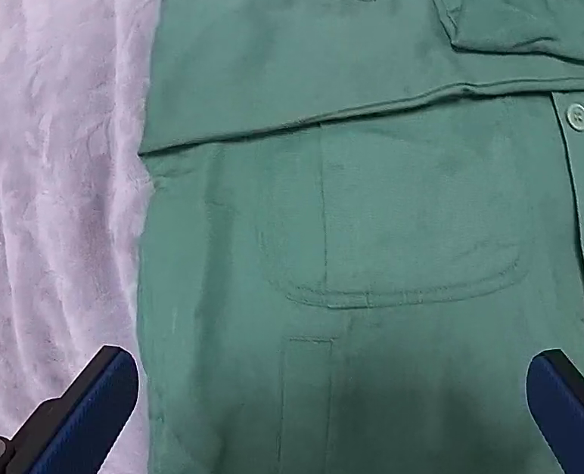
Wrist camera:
Q: Camera-to-green shirt at <476, 229> range?
A: 21.0 cm
Q: Depth check: is the spot at pixel <494, 21> in front of the spot at pixel <30, 472> from the camera's point of view?
A: no
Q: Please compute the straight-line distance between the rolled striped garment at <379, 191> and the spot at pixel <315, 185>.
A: rolled striped garment not visible
